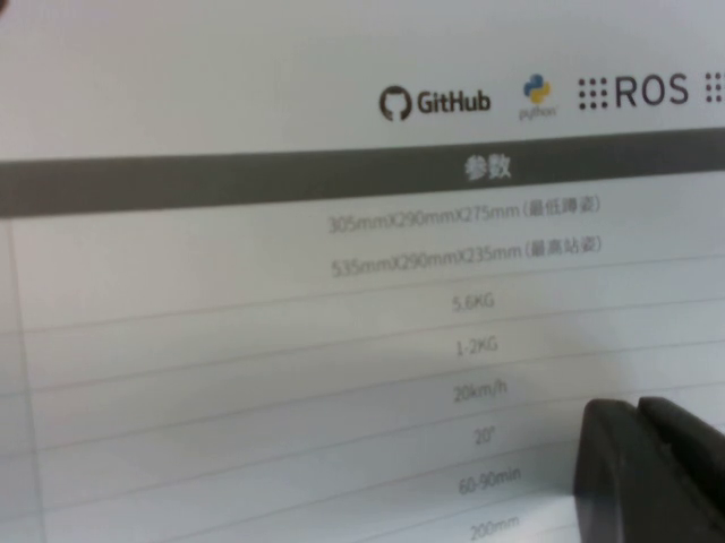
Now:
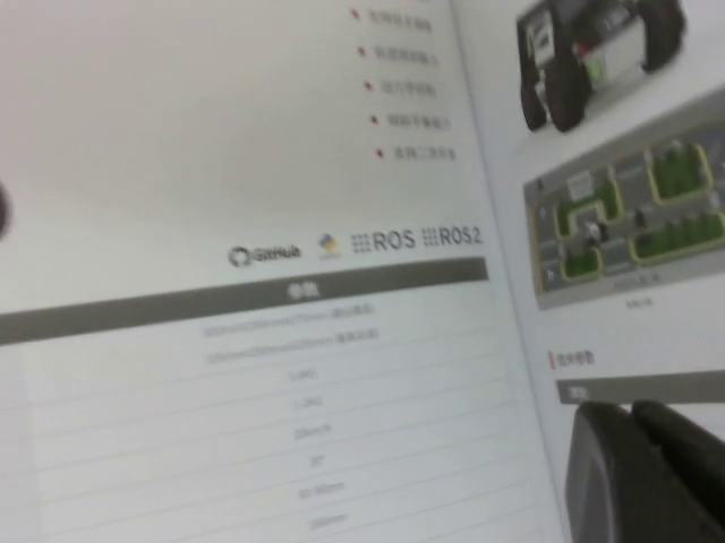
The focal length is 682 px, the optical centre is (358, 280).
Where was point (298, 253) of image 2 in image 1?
[488, 105]
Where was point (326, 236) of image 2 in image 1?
[537, 79]
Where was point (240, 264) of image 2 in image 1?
[396, 116]
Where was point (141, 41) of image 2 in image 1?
out of view
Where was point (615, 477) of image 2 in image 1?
on the gripper
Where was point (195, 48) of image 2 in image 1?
out of view
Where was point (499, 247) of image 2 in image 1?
out of view
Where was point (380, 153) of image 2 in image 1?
out of view
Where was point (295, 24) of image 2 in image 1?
out of view
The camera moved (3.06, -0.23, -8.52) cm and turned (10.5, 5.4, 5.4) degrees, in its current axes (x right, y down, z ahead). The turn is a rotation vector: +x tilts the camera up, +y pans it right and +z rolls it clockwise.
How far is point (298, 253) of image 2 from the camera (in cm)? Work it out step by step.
Match in image 1: (488, 105)
Lens distortion: small
Without the rotation = (488, 105) rotated by (-10.5, -5.4, -5.4) degrees = (409, 227)
Parallax in x = 409 - 298 = 111 px
Pixels from centre = 409 - 358 = 51 px
Depth = (focal length · move right - pixels from centre · move ahead) / parallax = (682 · 3.06 - 51 · (-8.52)) / 111 = (2086.92 - (-434.52)) / 111 = 2521.44 / 111 = 22.7 cm
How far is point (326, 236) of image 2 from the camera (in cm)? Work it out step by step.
Match in image 1: (537, 79)
Lens distortion: small
Without the rotation = (537, 79) rotated by (-10.5, -5.4, -5.4) degrees = (452, 200)
Parallax in x = 452 - 326 = 126 px
Pixels from centre = 452 - 358 = 94 px
Depth = (focal length · move right - pixels from centre · move ahead) / parallax = (682 · 3.06 - 94 · (-8.52)) / 126 = (2086.92 - (-800.88)) / 126 = 2887.8 / 126 = 22.9 cm
